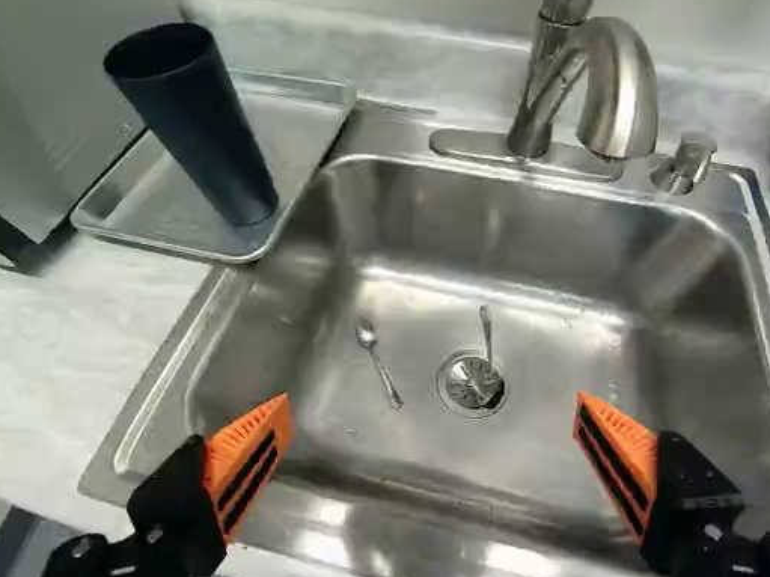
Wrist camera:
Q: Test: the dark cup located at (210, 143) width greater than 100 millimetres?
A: No.
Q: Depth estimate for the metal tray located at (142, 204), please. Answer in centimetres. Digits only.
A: 43.2
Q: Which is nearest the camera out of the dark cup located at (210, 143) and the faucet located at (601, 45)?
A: faucet
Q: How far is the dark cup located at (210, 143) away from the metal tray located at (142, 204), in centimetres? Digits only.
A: 18.0
